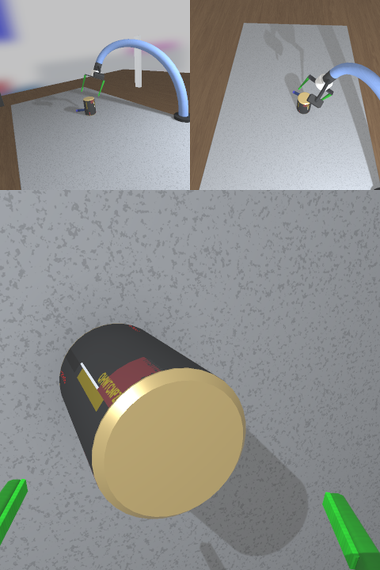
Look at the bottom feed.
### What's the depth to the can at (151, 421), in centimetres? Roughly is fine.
16 centimetres

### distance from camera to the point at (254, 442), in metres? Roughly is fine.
0.34 metres

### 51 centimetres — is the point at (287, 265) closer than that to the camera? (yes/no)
yes

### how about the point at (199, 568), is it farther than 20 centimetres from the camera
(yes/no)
yes

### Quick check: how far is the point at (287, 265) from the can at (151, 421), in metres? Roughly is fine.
0.19 metres

